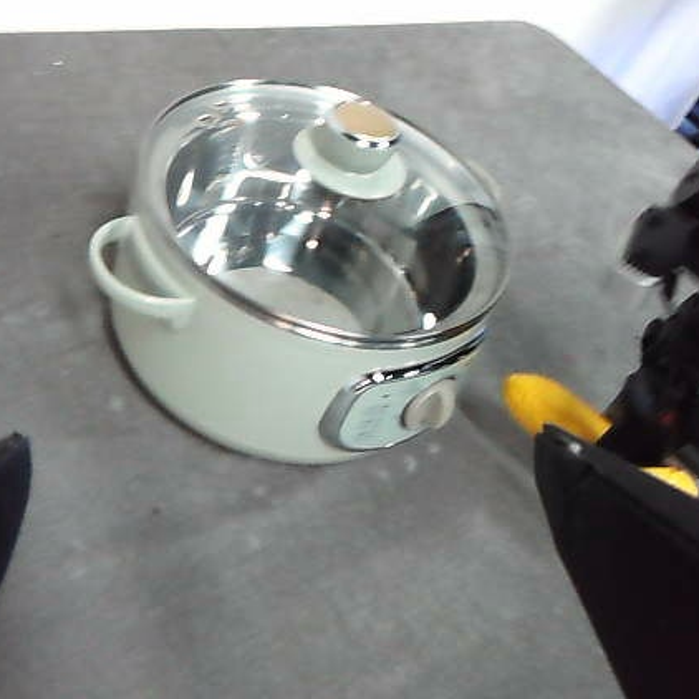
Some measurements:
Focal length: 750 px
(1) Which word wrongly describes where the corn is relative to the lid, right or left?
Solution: left
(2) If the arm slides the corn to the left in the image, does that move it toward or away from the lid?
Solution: toward
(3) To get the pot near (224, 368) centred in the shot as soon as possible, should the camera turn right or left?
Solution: left
